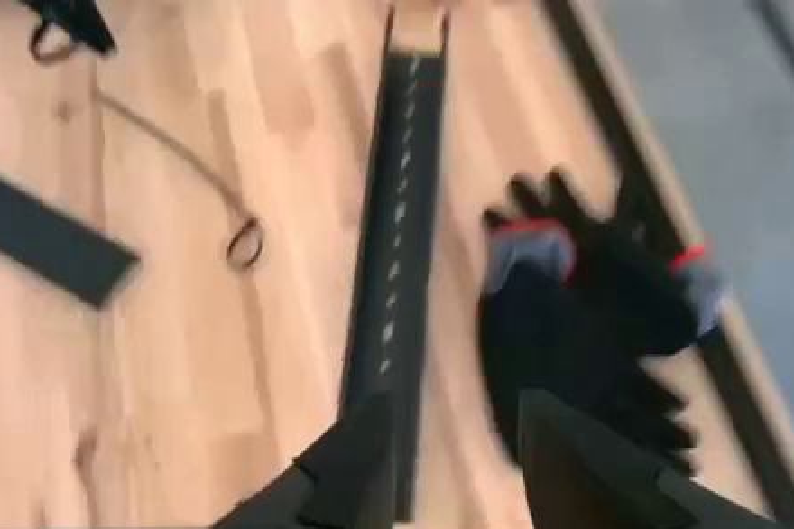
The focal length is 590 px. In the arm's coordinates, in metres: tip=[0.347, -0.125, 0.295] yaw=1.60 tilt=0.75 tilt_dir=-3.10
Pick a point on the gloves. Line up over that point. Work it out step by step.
Gloves: pixel (596, 325)
Where the gripper would land: (432, 523)
Offset right in the picture ≈ 0.111 m
Offset up in the picture ≈ 0.126 m
Picture right, in the arm's axes = (cos(yaw), sin(yaw)) = (cos(1.60), sin(1.60)) = (-0.029, 1.000)
Picture up, in the arm's axes = (-sin(yaw), cos(yaw)) = (-1.000, -0.029)
Move = offset right × picture right + offset up × picture up = 0.111 × (-0.029, 1.000) + 0.126 × (-1.000, -0.029) = (-0.129, 0.107) m
New position = tip + move = (0.347, -0.125) + (-0.129, 0.107) = (0.218, -0.018) m
Distance to move = √((-0.129)² + 0.107²) = 0.168 m
Lined up already (within 0.02 m)? 0.168 ≥ 0.02, so no
